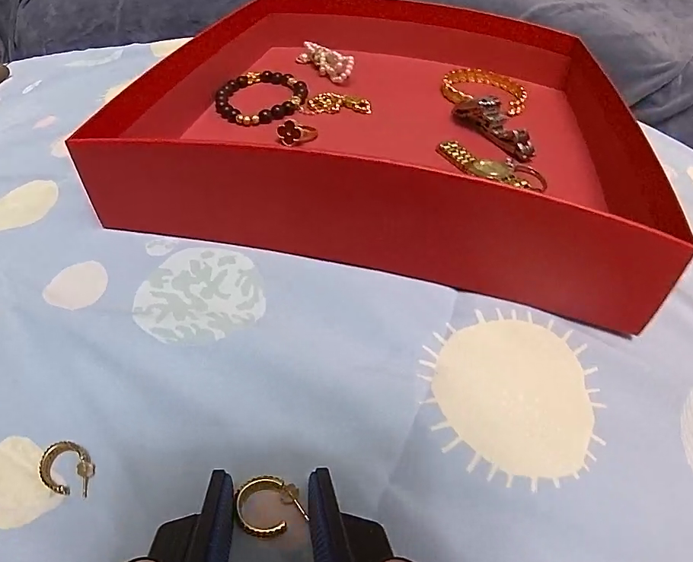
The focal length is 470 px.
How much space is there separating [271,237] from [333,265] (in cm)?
2.6

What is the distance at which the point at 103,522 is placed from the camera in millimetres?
108

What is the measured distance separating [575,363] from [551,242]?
0.045 m

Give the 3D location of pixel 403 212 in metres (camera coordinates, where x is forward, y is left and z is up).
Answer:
(0.155, -0.019, 0.023)

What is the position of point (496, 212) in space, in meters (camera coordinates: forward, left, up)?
(0.145, -0.048, 0.023)

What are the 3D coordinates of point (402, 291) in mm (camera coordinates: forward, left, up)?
(172, -21, -4)

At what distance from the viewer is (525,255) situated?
153 mm

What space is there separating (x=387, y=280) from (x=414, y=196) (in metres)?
0.039

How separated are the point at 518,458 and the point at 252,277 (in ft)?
0.372

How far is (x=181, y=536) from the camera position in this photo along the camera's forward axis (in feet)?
0.272

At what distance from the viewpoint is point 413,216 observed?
155 mm

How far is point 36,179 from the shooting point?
227 millimetres

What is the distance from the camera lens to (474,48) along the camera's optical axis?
1.031 feet

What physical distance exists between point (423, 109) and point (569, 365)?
183mm

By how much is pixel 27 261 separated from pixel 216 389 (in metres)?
0.122

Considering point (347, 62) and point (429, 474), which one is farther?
point (347, 62)

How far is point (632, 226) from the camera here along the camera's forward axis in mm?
131

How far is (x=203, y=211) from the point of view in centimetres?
17.5

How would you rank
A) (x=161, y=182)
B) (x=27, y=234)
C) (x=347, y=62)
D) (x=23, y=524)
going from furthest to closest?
1. (x=347, y=62)
2. (x=27, y=234)
3. (x=161, y=182)
4. (x=23, y=524)

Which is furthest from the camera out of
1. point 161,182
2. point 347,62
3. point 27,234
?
point 347,62

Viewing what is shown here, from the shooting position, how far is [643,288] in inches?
5.73

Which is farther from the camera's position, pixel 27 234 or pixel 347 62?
pixel 347 62

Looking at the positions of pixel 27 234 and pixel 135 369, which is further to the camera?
pixel 27 234
